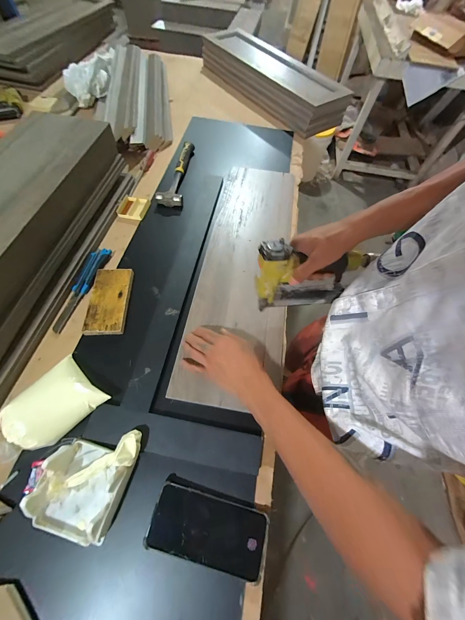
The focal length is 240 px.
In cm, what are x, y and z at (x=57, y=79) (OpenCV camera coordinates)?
(-66.0, -86.6, 89.3)

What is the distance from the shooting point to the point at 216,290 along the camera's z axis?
0.511m

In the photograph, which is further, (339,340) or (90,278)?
(90,278)

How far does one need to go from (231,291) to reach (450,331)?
1.208ft

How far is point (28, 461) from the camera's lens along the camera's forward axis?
0.367 meters

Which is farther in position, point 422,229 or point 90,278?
point 90,278

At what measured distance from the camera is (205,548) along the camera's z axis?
324 mm

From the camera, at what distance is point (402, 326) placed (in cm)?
26.2

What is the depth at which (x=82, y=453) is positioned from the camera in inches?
14.83

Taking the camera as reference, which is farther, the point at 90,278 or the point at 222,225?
the point at 222,225

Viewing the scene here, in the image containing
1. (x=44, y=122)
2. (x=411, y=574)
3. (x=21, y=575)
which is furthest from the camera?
(x=44, y=122)

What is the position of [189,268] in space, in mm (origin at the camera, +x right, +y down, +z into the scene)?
(-100, -98, 554)

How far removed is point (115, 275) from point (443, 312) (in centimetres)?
55.2

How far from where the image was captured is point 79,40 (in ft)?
3.195

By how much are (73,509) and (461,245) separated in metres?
0.567

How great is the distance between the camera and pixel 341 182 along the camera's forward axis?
1993 millimetres

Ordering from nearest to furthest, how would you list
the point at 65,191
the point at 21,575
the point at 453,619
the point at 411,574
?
1. the point at 453,619
2. the point at 411,574
3. the point at 21,575
4. the point at 65,191

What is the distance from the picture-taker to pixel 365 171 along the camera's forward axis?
2.026 metres

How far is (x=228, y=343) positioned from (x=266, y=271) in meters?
0.130

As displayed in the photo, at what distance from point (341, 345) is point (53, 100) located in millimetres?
1239

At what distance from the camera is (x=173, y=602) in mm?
304

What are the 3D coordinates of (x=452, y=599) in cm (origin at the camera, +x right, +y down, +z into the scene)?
(14.4, 19.0, 15.6)

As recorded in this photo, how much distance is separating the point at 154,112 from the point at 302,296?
886 mm
